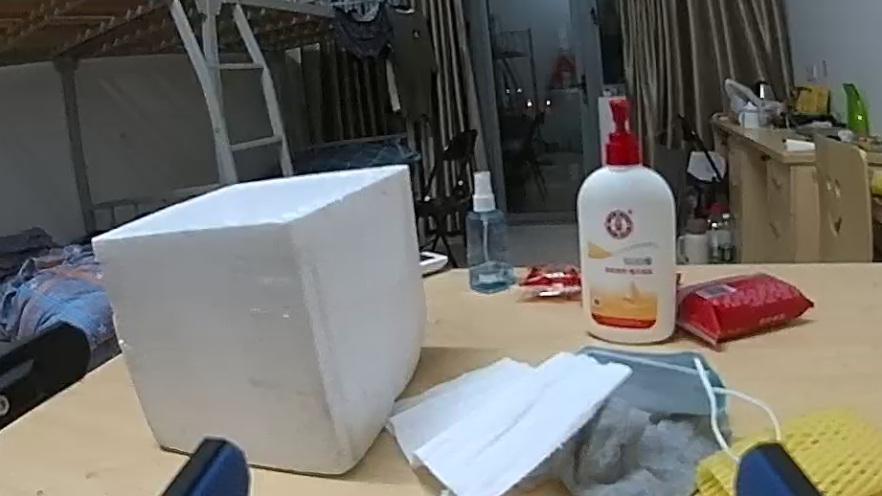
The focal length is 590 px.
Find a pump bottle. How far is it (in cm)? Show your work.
Position in the image: (623, 247)
Edges: (577, 221), (676, 220)
Size in the image = √((676 - 577)² + (221 - 220)²) = 99 px
Physical size ≈ 8.0 cm
Depth = focal length · physical size / size in the image = 590 · 8.0 / 99 = 47.7 cm
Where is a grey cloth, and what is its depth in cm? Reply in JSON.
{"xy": [634, 462], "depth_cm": 29.2}
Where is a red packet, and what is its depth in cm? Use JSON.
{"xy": [742, 304], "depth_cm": 45.7}
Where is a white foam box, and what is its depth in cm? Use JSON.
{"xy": [275, 322], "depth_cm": 31.0}
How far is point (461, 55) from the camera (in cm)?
371.9
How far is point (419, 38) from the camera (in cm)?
355.0
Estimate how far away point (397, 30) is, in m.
3.307
